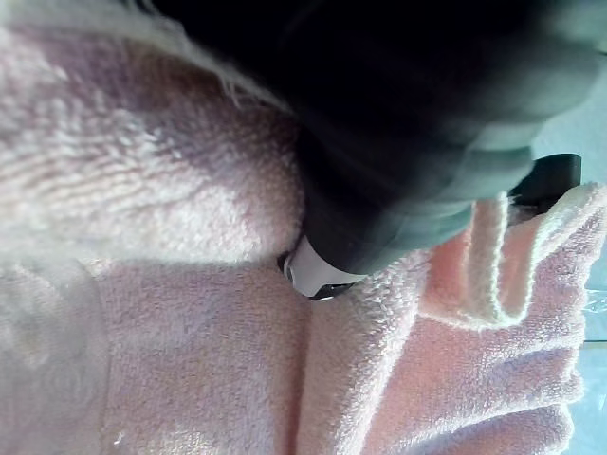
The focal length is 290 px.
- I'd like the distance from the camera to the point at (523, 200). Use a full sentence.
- The point at (523, 200) is at a depth of 13.8 centimeters.
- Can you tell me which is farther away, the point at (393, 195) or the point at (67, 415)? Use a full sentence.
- Of the point at (393, 195) and the point at (67, 415), the one sitting further away is the point at (67, 415).
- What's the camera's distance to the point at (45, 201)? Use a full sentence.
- As far as I can tell, the point at (45, 201) is 7.4 centimeters from the camera.
